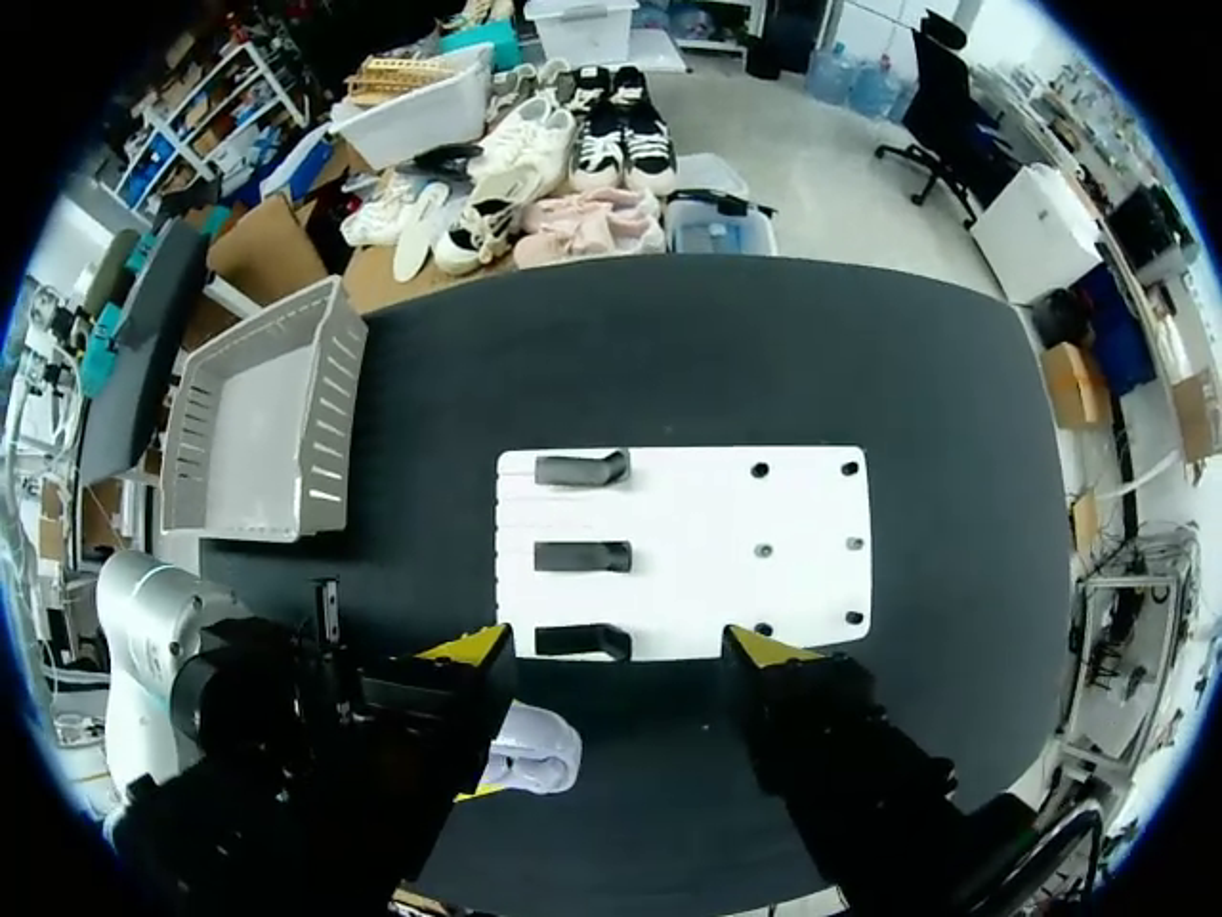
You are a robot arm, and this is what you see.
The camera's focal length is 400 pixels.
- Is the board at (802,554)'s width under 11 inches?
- yes
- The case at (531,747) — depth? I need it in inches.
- 4.8 inches
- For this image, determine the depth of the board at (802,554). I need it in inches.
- 11.2 inches
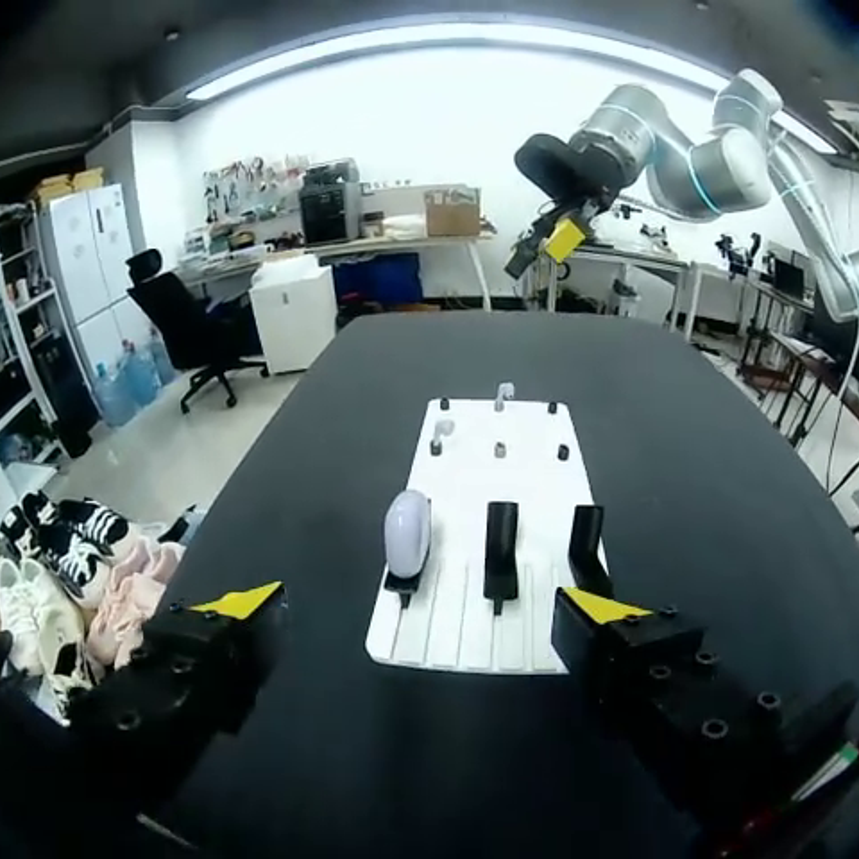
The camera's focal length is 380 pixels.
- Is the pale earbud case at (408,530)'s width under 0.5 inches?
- no
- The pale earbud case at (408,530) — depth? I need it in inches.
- 8.7 inches
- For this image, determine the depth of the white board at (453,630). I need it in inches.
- 8.5 inches
